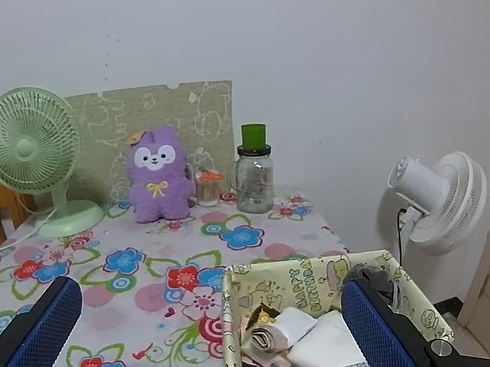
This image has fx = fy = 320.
To pick up the purple plush toy at x=160, y=187, how wide is it across, in inches? 4.9 inches.
Which is at a greater distance from the camera, the white fan at x=443, y=196 or the green desk fan at x=30, y=134? The white fan.
